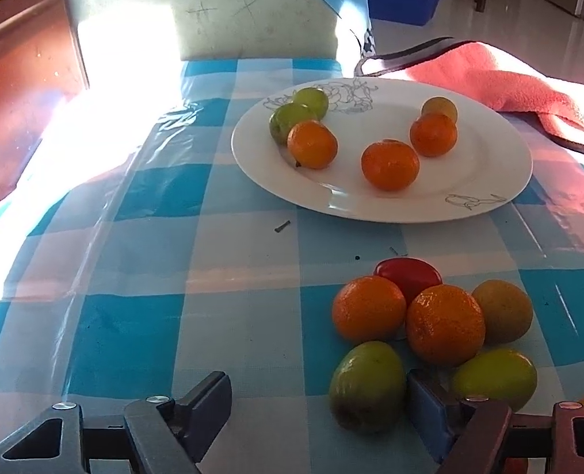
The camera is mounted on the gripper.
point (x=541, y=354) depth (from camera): 0.166 metres
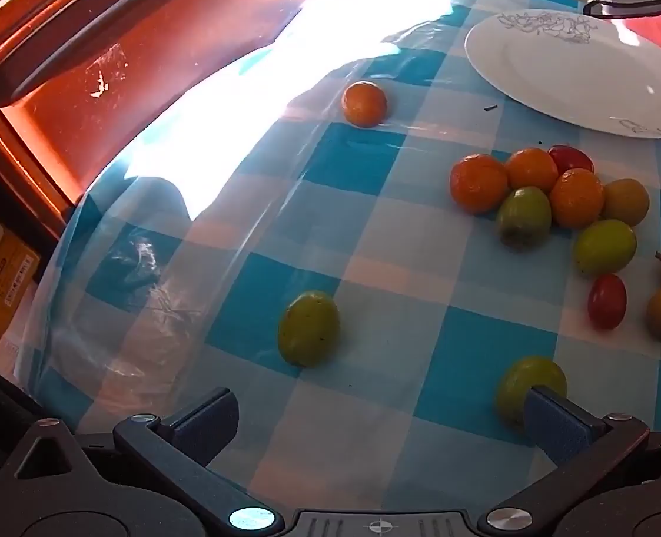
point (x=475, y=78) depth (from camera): 0.302 metres
